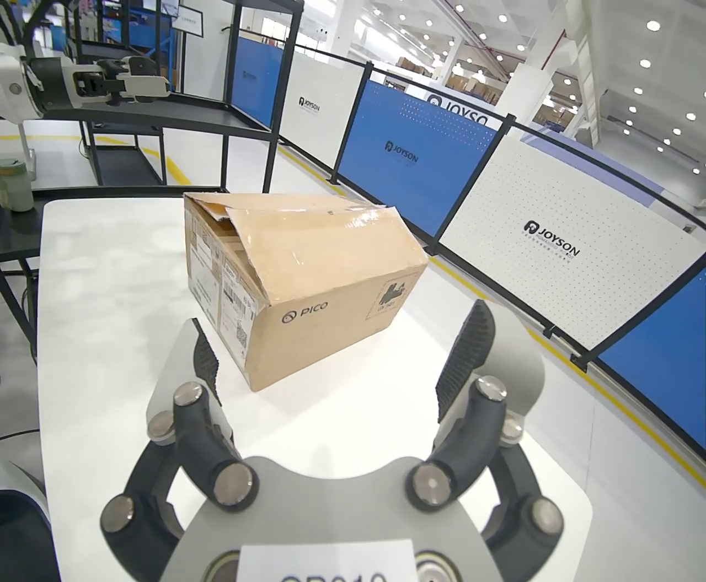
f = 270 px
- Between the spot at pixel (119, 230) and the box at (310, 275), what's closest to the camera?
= box at (310, 275)
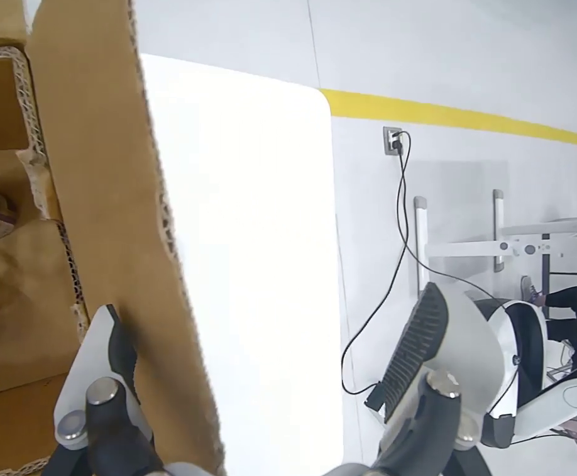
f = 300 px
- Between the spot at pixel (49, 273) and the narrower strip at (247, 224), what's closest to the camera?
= spot at pixel (49, 273)
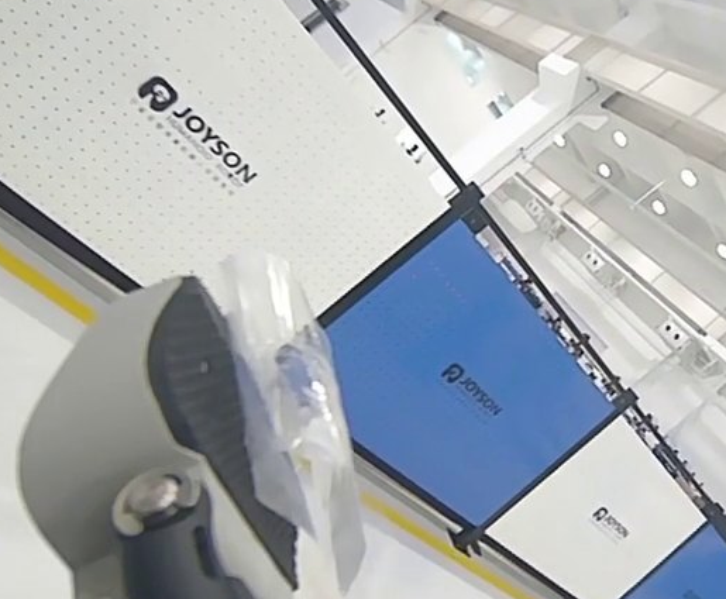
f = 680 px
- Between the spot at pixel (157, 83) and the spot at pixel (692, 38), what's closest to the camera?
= spot at pixel (157, 83)
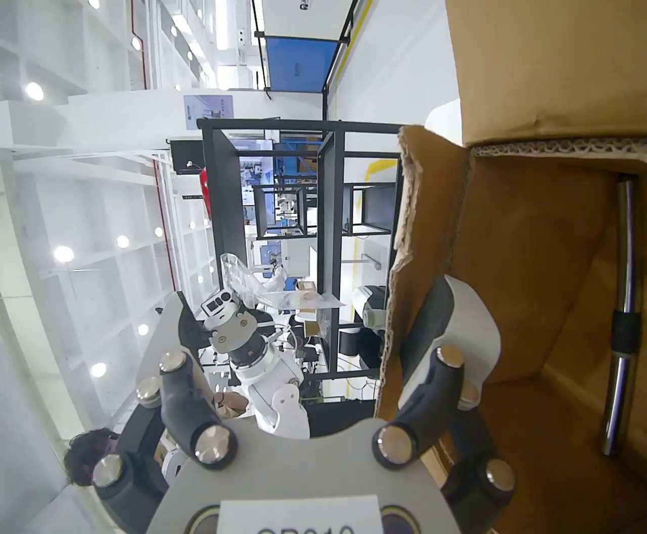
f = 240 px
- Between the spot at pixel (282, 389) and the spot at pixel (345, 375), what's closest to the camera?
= spot at pixel (282, 389)
